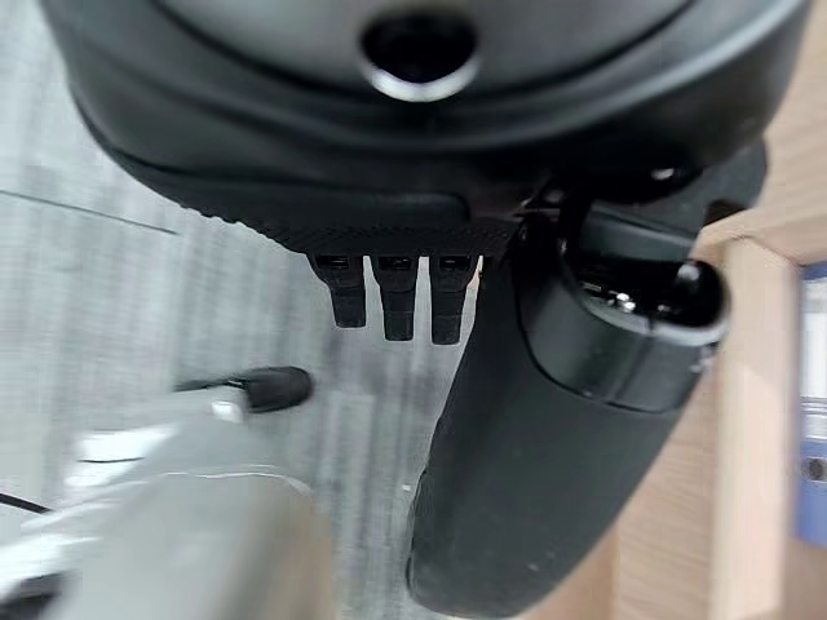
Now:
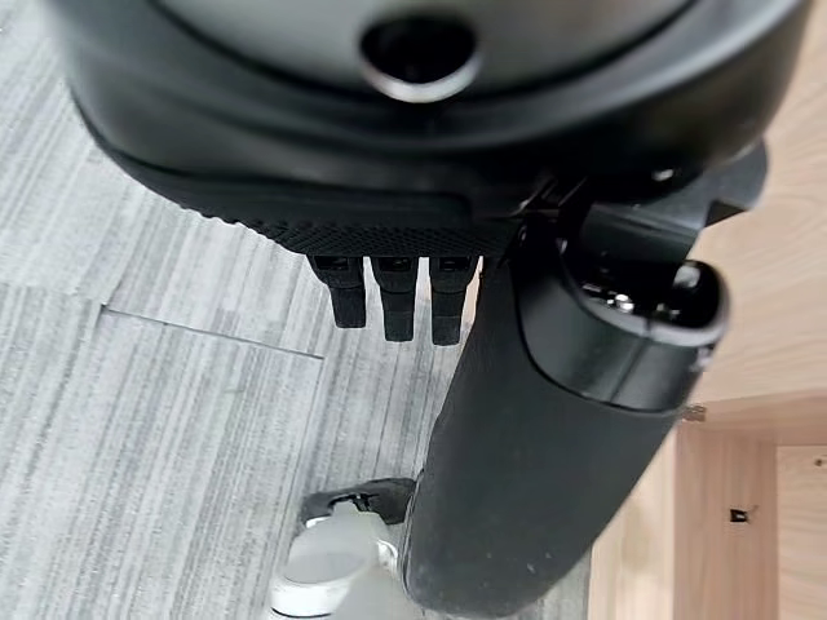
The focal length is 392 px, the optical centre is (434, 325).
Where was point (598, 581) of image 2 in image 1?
hidden
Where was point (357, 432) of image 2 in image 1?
[230, 316]
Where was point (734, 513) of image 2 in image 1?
hidden
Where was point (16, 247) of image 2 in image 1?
out of view
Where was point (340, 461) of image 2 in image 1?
[212, 347]
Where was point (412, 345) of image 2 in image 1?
hidden
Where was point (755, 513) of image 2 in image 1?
hidden
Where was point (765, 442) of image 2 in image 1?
hidden
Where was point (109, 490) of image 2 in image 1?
out of view
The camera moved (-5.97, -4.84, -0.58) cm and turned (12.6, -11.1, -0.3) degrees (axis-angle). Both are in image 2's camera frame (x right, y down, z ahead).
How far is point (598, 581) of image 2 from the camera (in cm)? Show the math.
Same point in image 1: hidden, so can't triangulate
Depth by eye ~ 60.7 cm
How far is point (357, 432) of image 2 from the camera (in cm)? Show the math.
Same point in image 1: (230, 316)
Lens distortion: small
With the camera's turn undone = (230, 316) rotated by (-12.6, 11.1, 0.3) degrees = (316, 400)
Disparity in x = 316 - 357 = -41 px
Pixels from centre = 316 - 434 = -118 px
Depth = (focal length * move right - pixels from centre * move ahead) / disparity = (392 * (-5.97) - (-118) * (-0.58)) / (-41) = (-2340.24 - 68.44) / (-41) = -2408.68 / (-41) = 58.7 cm
